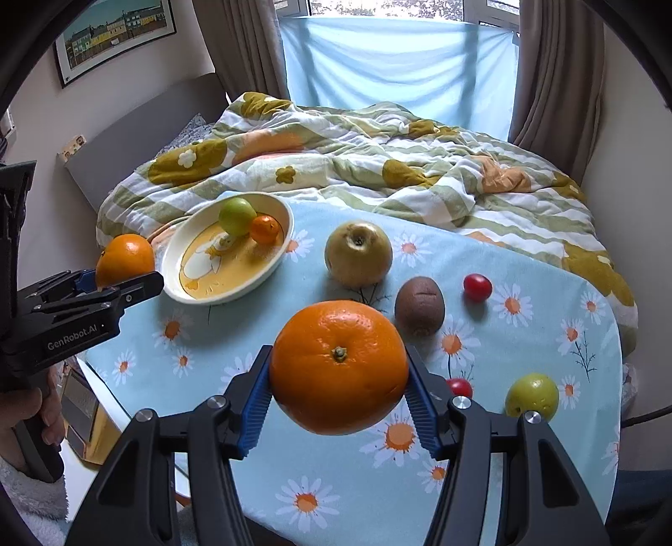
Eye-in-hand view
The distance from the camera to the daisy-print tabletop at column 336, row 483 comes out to 17.2 cm.
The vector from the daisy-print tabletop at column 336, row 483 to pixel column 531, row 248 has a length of 59.6 cm.
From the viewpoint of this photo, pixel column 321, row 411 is 8.3 cm away.
